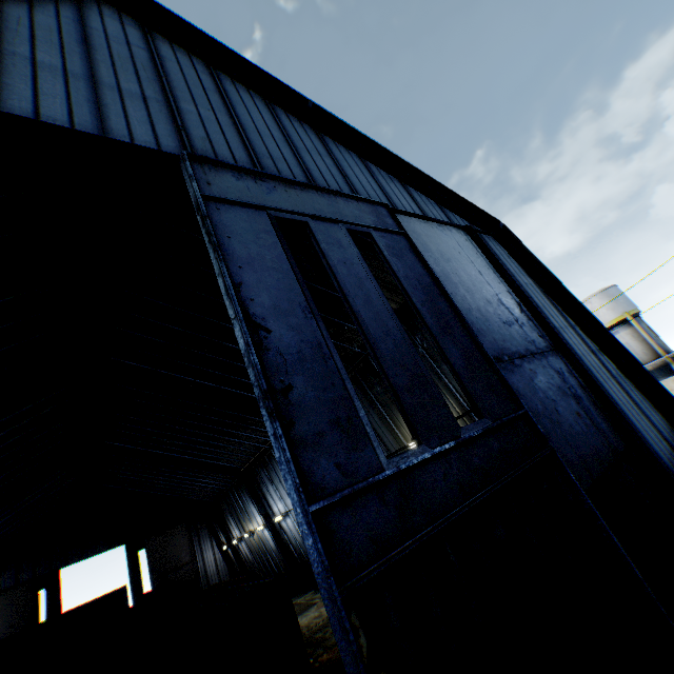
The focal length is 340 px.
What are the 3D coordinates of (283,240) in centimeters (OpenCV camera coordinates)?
(-84, -152, 532)

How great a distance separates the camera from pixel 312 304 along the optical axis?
4785 mm

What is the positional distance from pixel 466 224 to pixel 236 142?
22.9 feet

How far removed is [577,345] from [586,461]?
450 cm

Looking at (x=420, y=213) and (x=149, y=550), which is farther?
(x=149, y=550)

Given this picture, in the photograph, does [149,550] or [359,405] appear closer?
[359,405]

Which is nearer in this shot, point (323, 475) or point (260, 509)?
point (323, 475)

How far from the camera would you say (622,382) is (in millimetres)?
9703

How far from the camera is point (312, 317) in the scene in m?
4.64

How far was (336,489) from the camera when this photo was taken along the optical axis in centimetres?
339

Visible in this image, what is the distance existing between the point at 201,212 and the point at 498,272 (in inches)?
326

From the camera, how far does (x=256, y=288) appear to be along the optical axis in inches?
175

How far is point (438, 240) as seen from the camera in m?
8.94

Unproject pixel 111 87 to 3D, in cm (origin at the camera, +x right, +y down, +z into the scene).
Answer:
(-380, -419, 567)

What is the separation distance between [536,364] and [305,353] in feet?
19.5

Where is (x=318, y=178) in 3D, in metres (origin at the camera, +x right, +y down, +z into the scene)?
(-0.41, -3.56, 7.57)

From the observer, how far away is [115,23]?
23.0 ft

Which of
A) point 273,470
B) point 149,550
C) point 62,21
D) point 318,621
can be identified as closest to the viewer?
point 62,21

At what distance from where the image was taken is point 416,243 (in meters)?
8.12

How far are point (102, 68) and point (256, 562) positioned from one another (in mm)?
41964

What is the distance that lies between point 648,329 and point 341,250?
125 feet

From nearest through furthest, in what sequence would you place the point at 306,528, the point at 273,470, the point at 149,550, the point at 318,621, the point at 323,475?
the point at 306,528 → the point at 323,475 → the point at 318,621 → the point at 273,470 → the point at 149,550

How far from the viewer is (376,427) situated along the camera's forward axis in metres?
18.5
